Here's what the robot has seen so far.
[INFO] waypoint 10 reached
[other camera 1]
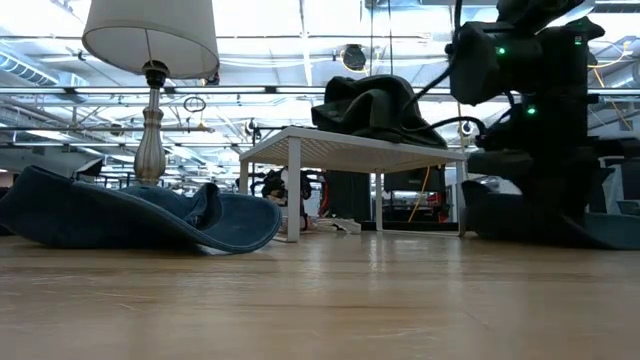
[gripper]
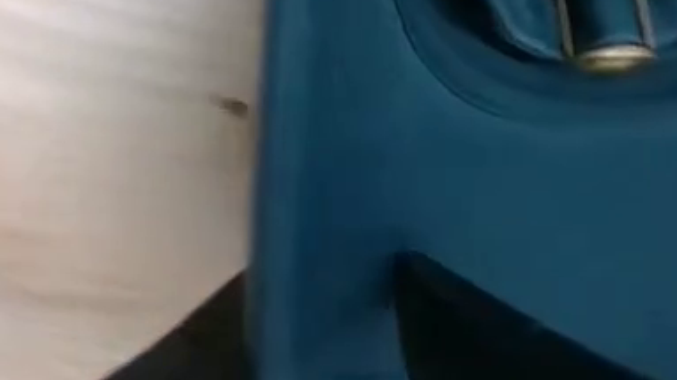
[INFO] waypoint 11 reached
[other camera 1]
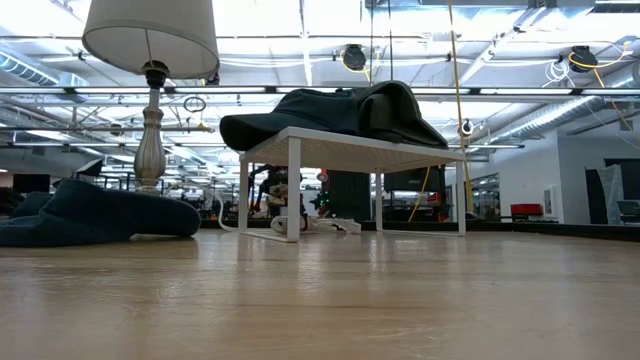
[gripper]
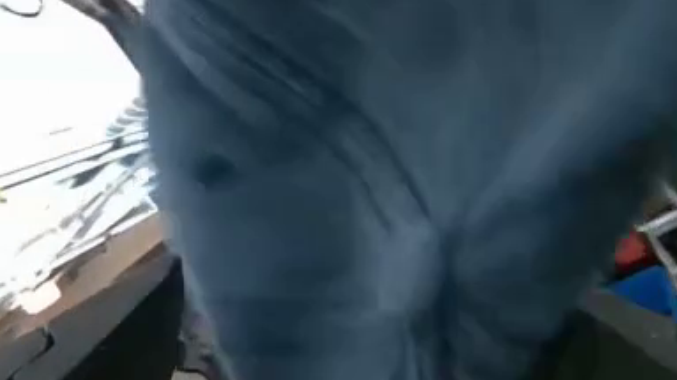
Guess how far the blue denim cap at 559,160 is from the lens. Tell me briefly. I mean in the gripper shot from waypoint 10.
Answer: Approximately 132 mm.
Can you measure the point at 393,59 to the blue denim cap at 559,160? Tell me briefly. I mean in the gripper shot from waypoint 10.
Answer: Estimated: 46 mm.
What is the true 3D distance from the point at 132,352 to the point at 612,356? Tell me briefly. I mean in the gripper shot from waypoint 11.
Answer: Close to 63 mm.
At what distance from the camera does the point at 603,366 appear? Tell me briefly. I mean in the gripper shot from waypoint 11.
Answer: Roughly 78 mm from the viewpoint.
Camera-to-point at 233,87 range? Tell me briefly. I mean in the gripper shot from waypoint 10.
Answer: It's about 130 mm away.
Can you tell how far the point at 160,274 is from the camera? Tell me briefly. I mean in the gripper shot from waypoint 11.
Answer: The point at 160,274 sits about 92 mm away.
